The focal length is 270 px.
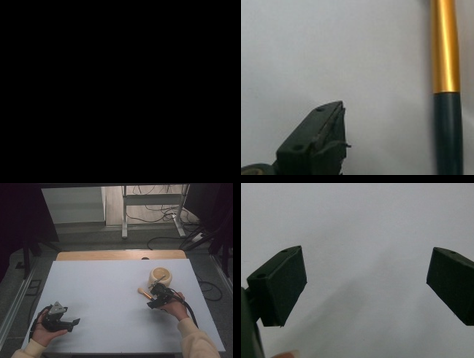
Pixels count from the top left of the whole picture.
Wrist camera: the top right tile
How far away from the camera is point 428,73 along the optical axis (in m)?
0.13

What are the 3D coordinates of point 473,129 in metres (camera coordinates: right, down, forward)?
(0.057, 0.020, 0.124)

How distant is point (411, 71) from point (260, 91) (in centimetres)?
7.4

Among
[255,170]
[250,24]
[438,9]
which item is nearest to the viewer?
[255,170]

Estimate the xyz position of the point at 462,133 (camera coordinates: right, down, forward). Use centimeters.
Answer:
(4.8, 2.1, 11.8)

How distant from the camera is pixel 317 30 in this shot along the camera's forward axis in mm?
141

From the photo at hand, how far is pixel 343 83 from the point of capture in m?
0.14

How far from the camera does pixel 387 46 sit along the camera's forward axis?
13.6 cm

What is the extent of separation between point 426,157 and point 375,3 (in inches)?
3.19

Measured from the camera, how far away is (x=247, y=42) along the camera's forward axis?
0.14 m

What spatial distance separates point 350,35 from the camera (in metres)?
0.14

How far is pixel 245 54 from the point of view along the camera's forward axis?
14.3cm

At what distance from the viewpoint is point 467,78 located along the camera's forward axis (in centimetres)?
12.8

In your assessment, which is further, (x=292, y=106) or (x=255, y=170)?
(x=292, y=106)

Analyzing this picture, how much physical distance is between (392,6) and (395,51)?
0.02m

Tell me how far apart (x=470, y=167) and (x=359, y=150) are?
0.179 ft

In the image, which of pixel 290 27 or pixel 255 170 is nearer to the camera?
pixel 255 170
